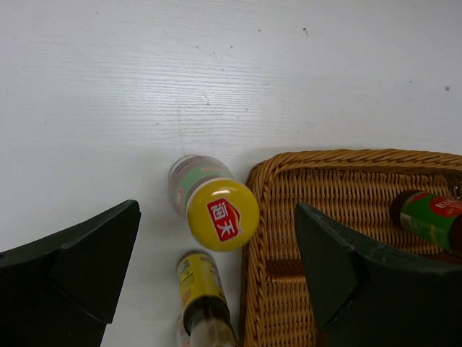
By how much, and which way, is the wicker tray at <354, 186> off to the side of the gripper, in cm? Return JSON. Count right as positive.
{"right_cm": 15.9}

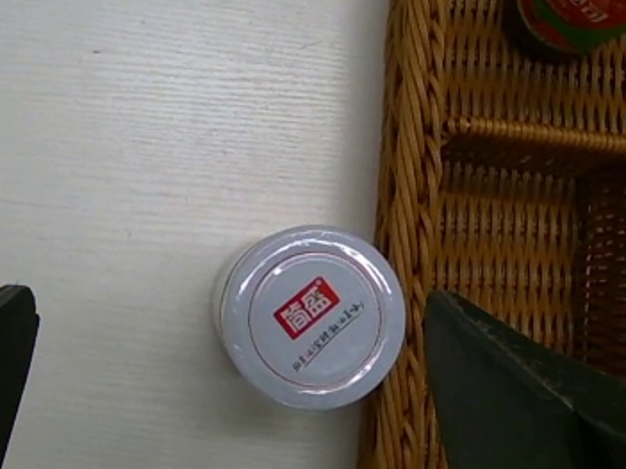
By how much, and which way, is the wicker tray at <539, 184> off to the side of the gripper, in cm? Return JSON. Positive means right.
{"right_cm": 14.3}

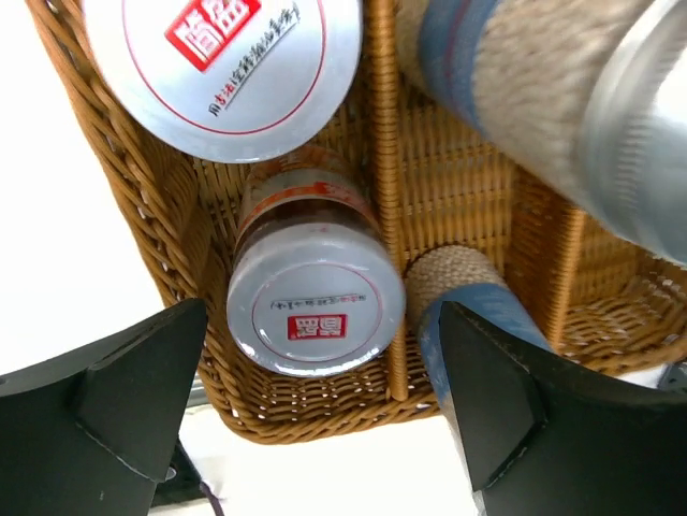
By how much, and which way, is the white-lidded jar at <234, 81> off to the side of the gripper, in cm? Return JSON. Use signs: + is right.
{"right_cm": -1.9}

